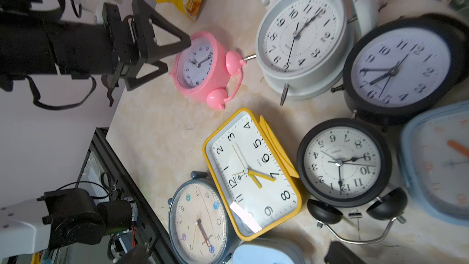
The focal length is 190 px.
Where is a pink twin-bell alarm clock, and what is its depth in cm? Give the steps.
Position in the image: (206, 65)
Edge pixels: (190, 97), (225, 48)
Span in pixels = sqrt((225 - 190)**2 + (97 - 48)**2) = 60 px
True span ~ 9.4 cm
Depth = focal length * true span / span in pixels = 190 * 9.4 / 60 = 29.8 cm
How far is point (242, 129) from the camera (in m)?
0.266
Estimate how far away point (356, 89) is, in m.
0.194
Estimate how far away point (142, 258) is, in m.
0.092
